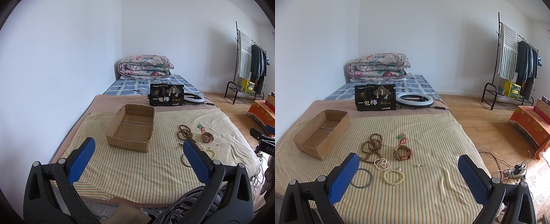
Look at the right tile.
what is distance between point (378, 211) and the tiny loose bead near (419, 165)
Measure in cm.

19.0cm.

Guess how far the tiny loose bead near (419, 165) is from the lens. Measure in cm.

34.9cm.

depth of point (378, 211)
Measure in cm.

20.7cm.

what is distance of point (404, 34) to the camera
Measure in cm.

151.8cm.

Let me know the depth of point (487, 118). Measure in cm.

137.1cm.

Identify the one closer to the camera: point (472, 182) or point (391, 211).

Point (472, 182).

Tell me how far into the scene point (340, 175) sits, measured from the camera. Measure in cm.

6.6cm.

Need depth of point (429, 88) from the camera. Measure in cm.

120.1cm.

